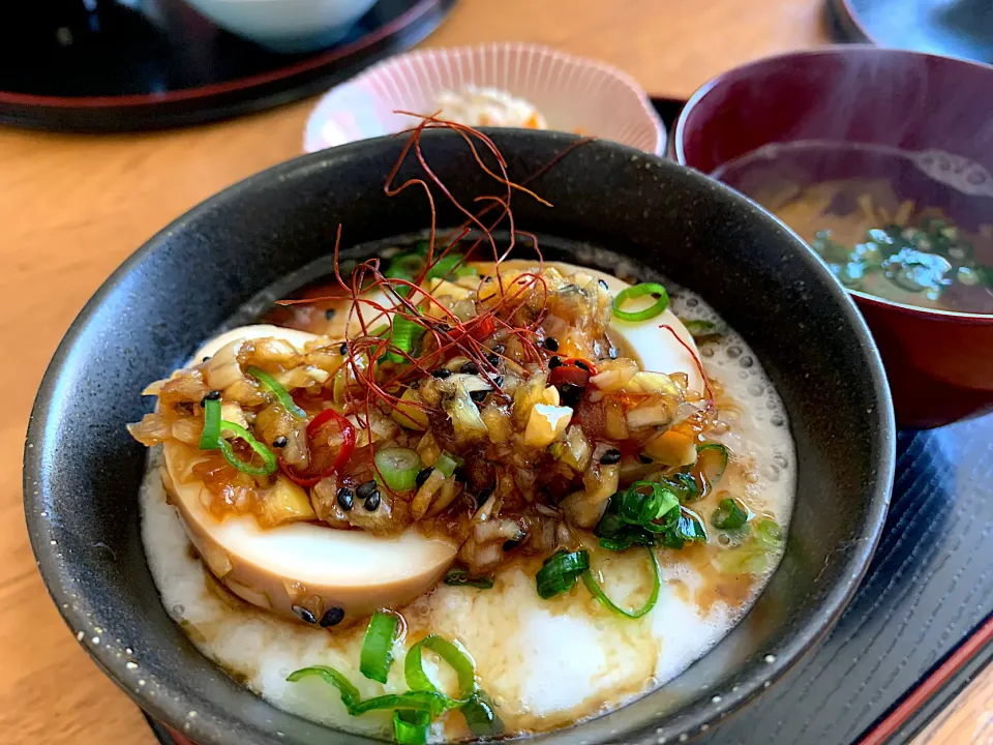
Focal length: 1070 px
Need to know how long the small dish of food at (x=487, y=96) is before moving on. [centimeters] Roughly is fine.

Best guess, 9 centimeters.

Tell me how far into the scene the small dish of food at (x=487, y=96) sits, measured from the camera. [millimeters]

Depth: 291 millimeters.

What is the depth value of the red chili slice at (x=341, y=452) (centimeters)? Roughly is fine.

Close to 19 centimeters.

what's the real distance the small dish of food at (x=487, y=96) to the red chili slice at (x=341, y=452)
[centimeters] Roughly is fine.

That's roughly 14 centimeters.

